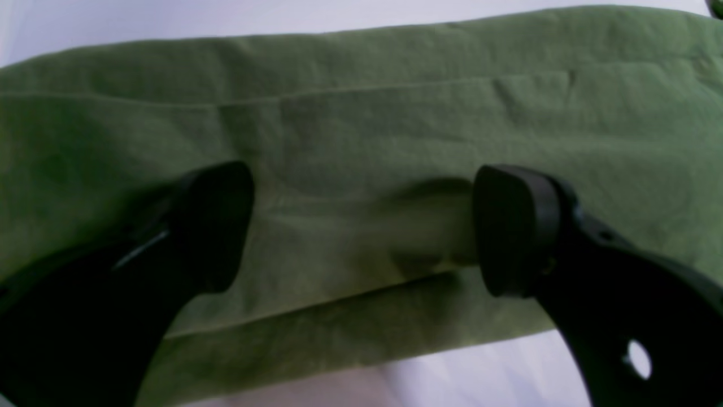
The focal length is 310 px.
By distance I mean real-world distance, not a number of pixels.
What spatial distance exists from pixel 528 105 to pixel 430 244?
69 mm

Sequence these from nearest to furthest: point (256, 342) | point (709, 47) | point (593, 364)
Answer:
point (593, 364) → point (256, 342) → point (709, 47)

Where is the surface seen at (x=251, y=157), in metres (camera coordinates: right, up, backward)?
(-0.040, 0.017, -0.106)

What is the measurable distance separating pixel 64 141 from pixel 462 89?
13.9 cm

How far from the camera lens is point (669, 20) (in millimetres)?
132

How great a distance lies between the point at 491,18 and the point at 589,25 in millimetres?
43

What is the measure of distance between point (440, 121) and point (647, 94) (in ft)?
0.300

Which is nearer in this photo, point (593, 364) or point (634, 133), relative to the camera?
point (593, 364)

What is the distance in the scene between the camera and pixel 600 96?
0.405 feet

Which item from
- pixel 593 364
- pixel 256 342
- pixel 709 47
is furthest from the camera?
pixel 709 47

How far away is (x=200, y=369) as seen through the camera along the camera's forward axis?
0.093 meters

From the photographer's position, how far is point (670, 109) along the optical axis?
0.411 feet

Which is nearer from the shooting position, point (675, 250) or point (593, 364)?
point (593, 364)

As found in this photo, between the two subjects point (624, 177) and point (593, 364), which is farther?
point (624, 177)

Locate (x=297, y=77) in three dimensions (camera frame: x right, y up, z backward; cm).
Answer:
(-2.5, 4.6, -10.9)

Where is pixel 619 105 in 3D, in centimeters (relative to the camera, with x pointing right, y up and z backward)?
(10.3, 4.1, -12.4)

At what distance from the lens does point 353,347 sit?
98 mm

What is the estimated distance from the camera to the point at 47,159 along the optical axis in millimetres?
99

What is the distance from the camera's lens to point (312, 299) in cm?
9.8

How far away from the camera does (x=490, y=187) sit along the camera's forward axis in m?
0.087

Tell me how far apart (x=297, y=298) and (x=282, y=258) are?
0.014m

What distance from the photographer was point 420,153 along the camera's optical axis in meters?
0.110

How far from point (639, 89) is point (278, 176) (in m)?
0.150
